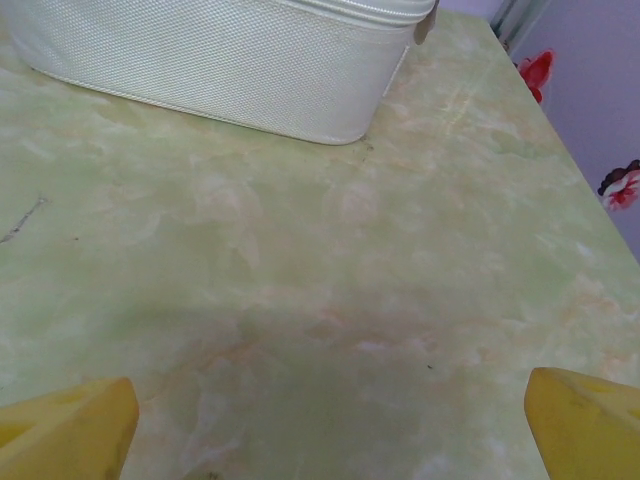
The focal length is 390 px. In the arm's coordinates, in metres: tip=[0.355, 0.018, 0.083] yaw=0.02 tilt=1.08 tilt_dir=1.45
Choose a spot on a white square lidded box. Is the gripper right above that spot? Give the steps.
White square lidded box: at (221, 61)
Spot straight below the gripper: (283, 442)
Error right in the picture ≈ -0.048 m
Error up in the picture ≈ 0.166 m
Picture right, in the arm's axes = (cos(yaw), sin(yaw)) = (cos(0.02), sin(0.02)) = (1.000, 0.020)
Picture up, in the arm's axes = (-sin(yaw), cos(yaw)) = (-0.020, 1.000)
Move = error right * picture right + error up * picture up = -0.048 * (1.000, 0.020) + 0.166 * (-0.020, 1.000) = (-0.051, 0.165) m
Goal = tip + move = (0.355, 0.018) + (-0.051, 0.165) = (0.304, 0.183) m
Distance to move = sqrt((-0.051)^2 + 0.165^2) = 0.173 m
Lined up (within 0.02 m)? 0.173 >= 0.02, so no
